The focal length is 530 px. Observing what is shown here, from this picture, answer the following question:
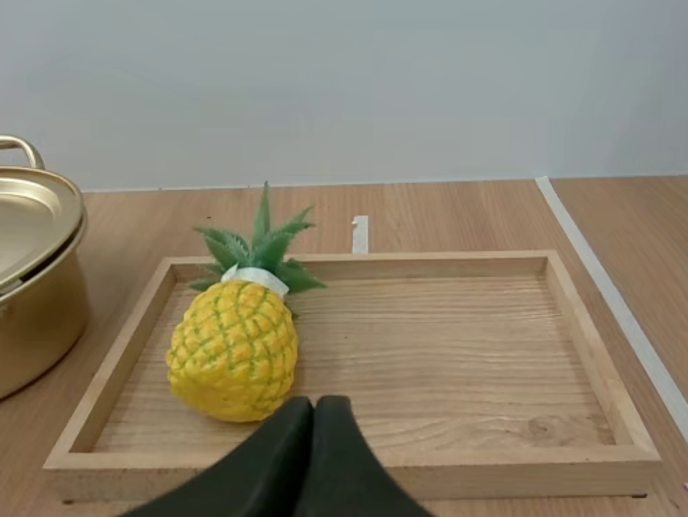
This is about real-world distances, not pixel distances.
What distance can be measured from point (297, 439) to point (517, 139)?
42.7 cm

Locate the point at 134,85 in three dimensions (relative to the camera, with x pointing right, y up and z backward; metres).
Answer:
(-0.172, 0.143, -0.449)

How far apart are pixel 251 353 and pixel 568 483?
148mm

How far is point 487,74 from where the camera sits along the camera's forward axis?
0.431 meters

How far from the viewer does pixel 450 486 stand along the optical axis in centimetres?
22.2

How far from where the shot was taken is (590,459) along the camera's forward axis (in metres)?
0.211

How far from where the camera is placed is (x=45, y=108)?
0.464 meters

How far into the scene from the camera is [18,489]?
248 millimetres

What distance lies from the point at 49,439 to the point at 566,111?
0.439 m

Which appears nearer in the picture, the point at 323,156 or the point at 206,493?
the point at 206,493

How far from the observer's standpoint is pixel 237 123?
464 millimetres

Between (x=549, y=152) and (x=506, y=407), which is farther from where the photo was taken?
(x=549, y=152)

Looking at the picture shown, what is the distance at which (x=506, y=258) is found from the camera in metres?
0.338

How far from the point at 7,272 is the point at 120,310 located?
97 millimetres

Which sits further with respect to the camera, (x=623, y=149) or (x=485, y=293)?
(x=623, y=149)

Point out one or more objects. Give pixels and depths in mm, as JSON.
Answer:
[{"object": "tray", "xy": [482, 467], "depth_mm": 214}, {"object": "pineapple", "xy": [233, 349], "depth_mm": 228}]

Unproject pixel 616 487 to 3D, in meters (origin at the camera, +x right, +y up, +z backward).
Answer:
(0.119, -0.100, -0.219)

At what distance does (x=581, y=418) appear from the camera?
0.248m
